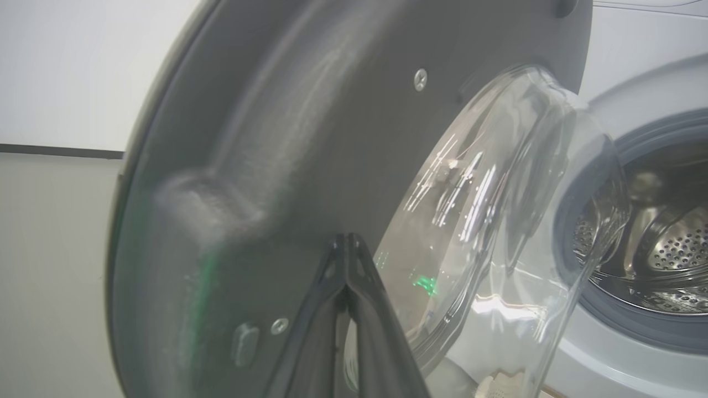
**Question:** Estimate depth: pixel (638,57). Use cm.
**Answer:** It's about 29.2 centimetres away.

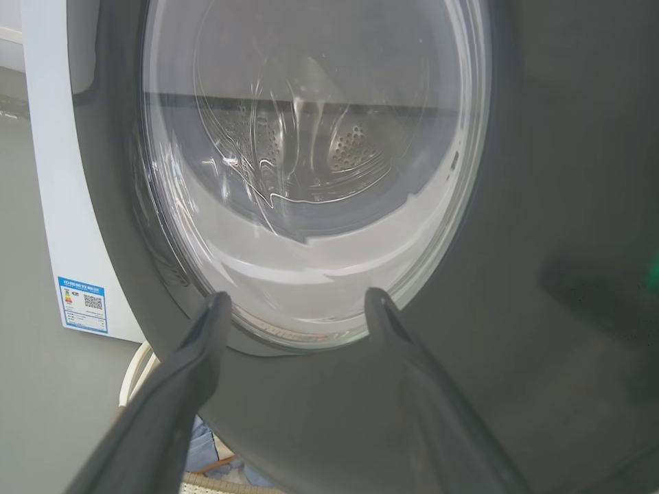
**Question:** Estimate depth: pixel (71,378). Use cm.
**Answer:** It's about 47.7 centimetres away.

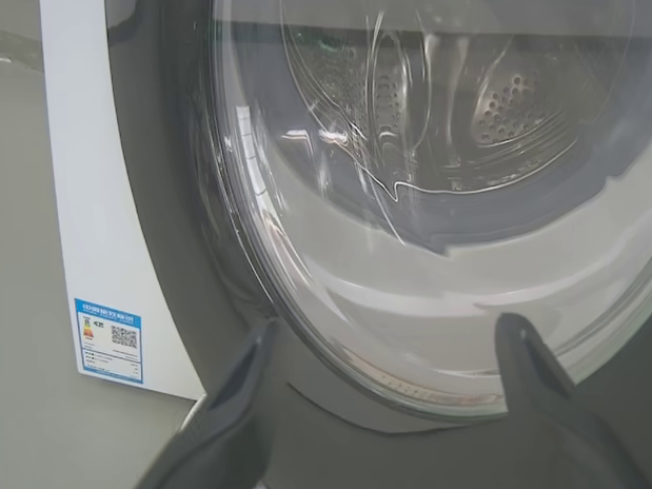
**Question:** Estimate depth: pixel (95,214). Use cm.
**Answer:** It's about 47.5 centimetres away.

